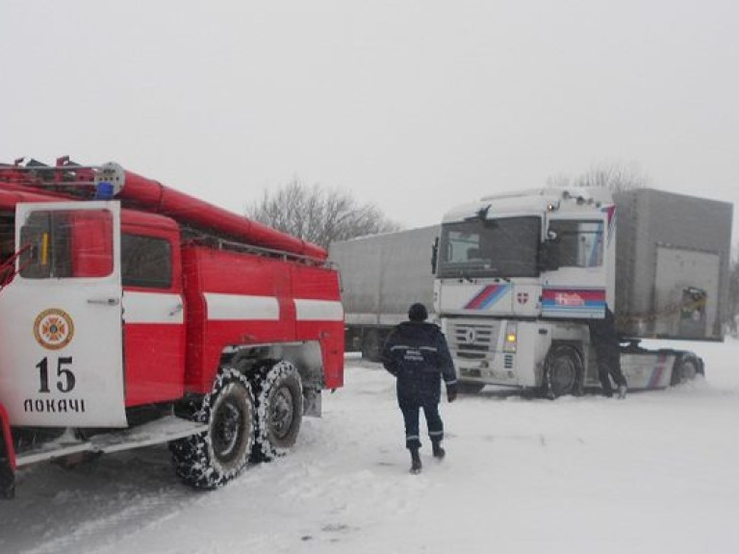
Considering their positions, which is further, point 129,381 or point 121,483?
point 121,483

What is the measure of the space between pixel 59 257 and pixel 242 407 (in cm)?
263

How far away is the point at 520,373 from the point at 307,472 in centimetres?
631

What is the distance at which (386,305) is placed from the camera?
21.0m

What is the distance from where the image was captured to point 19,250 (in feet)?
17.0

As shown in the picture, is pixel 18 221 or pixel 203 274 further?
pixel 203 274

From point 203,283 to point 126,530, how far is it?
7.15 feet

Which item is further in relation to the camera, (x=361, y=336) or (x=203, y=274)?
(x=361, y=336)

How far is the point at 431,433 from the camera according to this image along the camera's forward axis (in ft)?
25.7

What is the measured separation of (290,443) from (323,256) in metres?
2.59

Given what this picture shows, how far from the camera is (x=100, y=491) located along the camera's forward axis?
21.8ft

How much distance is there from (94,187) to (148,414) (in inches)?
79.1

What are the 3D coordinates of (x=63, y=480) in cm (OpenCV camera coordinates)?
(-295, 196, 696)

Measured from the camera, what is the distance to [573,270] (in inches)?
504

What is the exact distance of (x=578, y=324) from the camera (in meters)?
13.3

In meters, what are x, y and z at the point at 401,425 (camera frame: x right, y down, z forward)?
(0.45, 2.08, 10.13)

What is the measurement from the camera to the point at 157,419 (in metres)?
6.36

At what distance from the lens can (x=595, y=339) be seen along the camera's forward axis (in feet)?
44.3

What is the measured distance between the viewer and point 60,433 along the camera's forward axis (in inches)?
210

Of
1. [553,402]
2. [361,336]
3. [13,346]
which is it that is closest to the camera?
[13,346]

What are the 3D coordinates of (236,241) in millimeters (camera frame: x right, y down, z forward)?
(-1457, -384, 7906)

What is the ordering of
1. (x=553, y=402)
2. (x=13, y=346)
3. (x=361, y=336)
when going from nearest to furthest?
(x=13, y=346) < (x=553, y=402) < (x=361, y=336)

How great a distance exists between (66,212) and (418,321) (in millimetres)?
3851
